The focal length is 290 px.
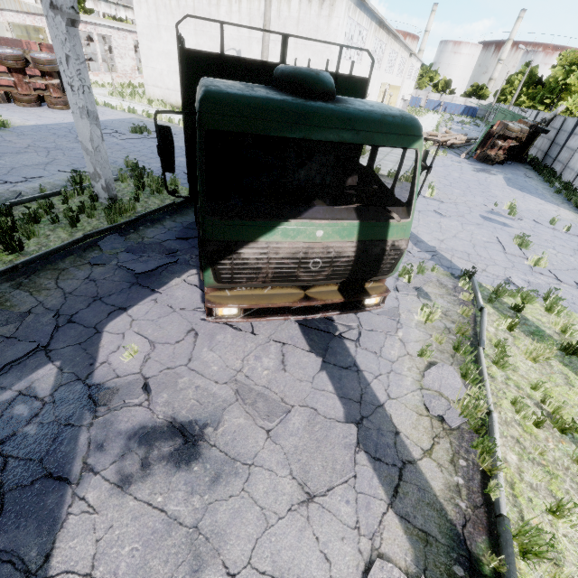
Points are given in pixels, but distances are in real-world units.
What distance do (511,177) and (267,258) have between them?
2354cm

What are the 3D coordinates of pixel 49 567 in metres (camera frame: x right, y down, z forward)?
(-2.24, 2.61, 2.70)

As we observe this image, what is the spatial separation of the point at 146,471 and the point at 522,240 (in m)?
12.4

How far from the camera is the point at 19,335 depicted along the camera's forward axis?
4676 millimetres

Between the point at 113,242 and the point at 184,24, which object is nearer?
the point at 113,242

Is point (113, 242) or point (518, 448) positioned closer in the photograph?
point (518, 448)

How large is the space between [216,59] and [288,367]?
5.07m

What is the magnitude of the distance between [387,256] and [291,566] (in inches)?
149

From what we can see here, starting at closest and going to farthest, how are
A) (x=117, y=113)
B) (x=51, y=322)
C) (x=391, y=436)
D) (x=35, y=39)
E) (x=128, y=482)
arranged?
(x=128, y=482)
(x=391, y=436)
(x=51, y=322)
(x=117, y=113)
(x=35, y=39)

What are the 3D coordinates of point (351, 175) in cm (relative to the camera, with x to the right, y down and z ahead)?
(107, -193, 493)

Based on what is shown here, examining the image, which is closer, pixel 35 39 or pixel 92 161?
pixel 92 161

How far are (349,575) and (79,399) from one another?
3905 mm

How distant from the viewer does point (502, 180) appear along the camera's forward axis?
18.7 m

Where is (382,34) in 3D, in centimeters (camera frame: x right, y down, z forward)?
(831, -2261, 2570)

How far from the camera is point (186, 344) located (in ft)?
16.3

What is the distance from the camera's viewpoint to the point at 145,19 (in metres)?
21.9

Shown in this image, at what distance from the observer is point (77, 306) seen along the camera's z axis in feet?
17.5

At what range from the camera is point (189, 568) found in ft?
9.24

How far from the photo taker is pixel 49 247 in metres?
6.68

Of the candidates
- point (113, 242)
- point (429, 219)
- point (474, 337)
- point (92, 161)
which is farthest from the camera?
point (429, 219)

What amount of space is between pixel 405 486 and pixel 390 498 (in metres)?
0.26

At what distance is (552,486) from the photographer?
3.87m

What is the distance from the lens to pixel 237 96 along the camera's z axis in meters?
3.09
